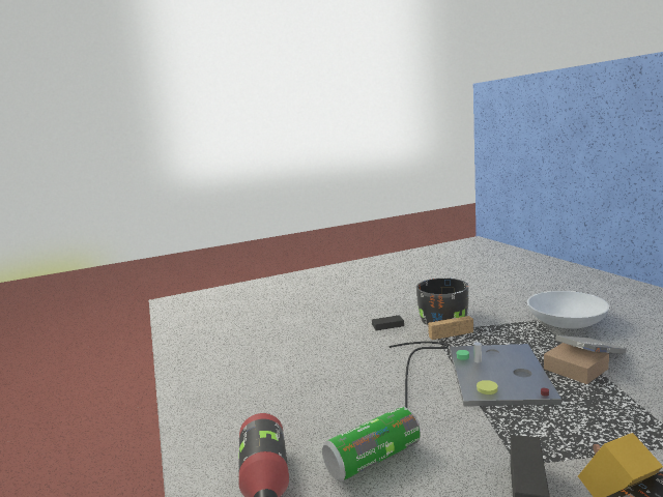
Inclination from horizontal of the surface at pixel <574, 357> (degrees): 1
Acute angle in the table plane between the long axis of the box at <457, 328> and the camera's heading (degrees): 79
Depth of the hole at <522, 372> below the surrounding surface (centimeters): 0.6
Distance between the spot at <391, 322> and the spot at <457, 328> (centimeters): 14.6
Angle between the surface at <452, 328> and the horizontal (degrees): 89
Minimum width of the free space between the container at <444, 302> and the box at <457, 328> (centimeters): 2.0
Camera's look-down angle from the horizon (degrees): 14
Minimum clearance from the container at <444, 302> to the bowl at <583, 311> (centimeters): 12.1
